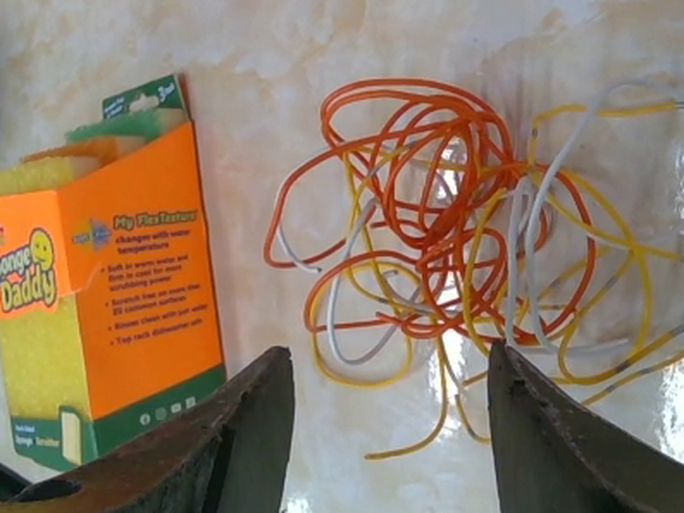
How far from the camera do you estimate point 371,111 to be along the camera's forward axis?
24.2 centimetres

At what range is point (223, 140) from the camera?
29.6 cm

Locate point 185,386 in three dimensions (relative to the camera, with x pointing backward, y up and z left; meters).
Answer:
(-0.296, -0.056, 0.067)

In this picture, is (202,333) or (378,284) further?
(202,333)

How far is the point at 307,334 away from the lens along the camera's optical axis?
278 millimetres

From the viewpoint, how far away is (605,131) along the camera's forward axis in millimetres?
188

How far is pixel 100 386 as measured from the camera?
267 mm

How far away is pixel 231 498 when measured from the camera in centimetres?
9.2

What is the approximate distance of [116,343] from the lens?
0.272m

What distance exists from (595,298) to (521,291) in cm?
2.4

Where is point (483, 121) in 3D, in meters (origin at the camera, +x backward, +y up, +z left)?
(-0.199, 0.040, -0.042)

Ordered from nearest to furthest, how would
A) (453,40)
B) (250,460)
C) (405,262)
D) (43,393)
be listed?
(250,460), (453,40), (405,262), (43,393)

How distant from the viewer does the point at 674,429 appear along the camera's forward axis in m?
0.185

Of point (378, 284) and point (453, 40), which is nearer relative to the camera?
point (453, 40)

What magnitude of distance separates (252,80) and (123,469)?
21.9 centimetres

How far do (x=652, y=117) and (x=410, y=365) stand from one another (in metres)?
0.119

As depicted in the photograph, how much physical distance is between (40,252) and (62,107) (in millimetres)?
135

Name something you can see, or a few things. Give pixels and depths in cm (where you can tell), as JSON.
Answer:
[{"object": "cables", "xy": [512, 238]}, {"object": "sponge box", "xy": [100, 281], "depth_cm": 26.9}]
